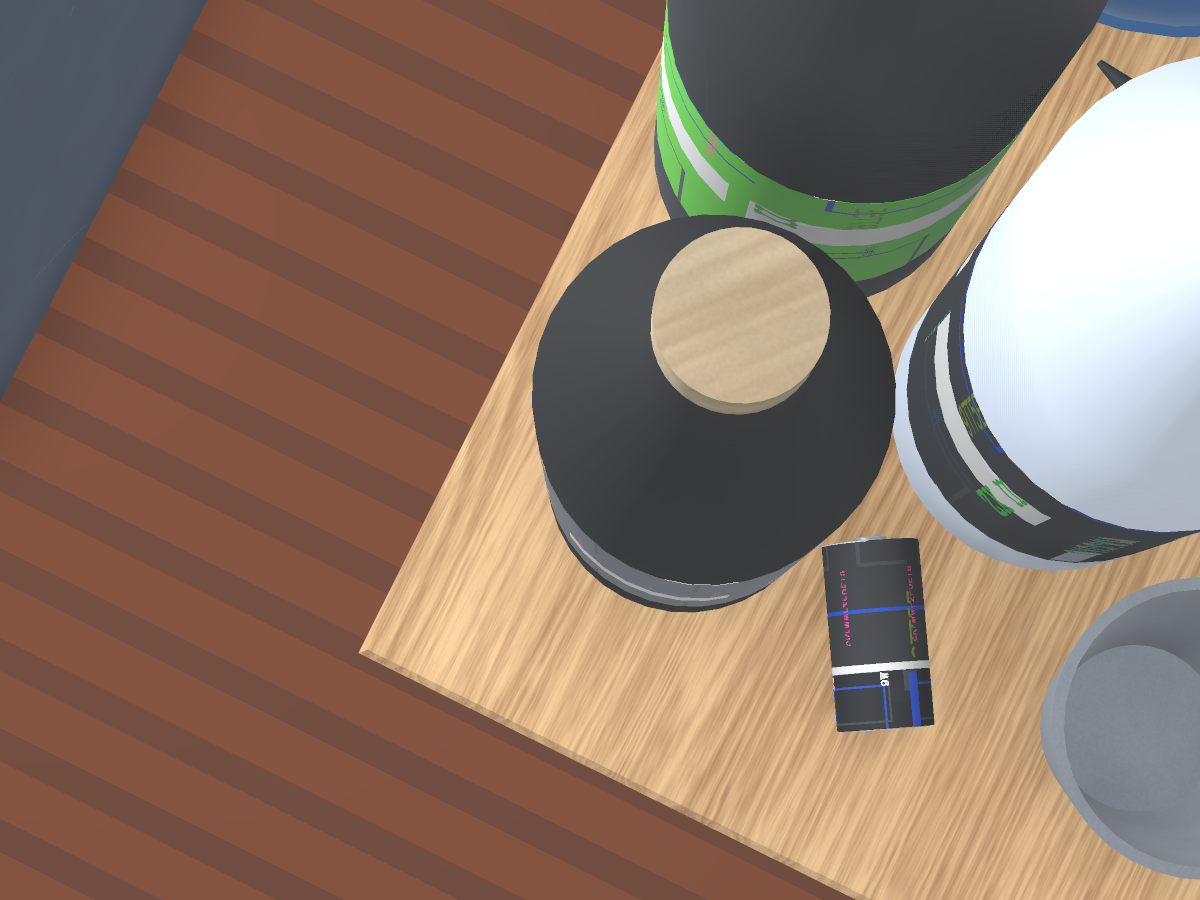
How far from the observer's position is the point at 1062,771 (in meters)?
0.686

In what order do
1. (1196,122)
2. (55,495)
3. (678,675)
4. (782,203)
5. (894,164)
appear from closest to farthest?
(1196,122) < (894,164) < (782,203) < (678,675) < (55,495)

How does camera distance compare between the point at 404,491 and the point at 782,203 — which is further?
the point at 404,491

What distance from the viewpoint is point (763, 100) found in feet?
1.866

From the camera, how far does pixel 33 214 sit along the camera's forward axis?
4.452 feet

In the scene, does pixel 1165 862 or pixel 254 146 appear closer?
pixel 1165 862

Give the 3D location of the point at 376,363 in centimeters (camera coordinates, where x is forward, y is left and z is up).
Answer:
(146.3, 11.4, 4.4)

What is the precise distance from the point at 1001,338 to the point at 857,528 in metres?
0.209

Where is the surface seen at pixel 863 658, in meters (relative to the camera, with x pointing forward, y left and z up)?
(0.752, -0.069, -0.055)

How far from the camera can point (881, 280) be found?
2.493 ft

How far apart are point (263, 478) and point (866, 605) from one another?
2.447ft

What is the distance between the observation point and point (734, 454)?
547 mm

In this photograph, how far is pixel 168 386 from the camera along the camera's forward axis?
1462 millimetres

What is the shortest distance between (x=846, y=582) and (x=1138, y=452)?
0.219 m

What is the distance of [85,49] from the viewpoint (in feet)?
4.299

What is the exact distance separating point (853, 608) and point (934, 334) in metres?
0.097

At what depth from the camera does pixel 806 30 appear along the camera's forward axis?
0.539m

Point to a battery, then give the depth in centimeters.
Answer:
[877, 634], 75.1 centimeters
